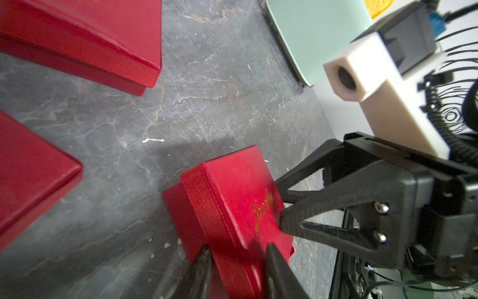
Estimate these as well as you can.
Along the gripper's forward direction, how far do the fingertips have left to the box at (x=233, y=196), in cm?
approx. 1.0 cm
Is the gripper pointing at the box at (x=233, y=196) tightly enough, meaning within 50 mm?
yep
